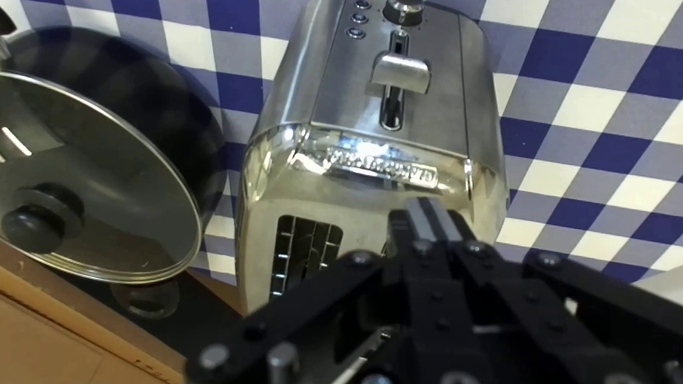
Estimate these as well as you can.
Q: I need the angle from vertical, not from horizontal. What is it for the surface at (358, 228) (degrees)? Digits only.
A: 88
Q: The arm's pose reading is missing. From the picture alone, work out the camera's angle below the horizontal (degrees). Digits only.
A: 45
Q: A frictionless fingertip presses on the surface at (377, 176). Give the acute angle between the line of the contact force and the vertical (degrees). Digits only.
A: 42
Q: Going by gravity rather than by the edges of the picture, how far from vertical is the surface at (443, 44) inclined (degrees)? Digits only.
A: 8
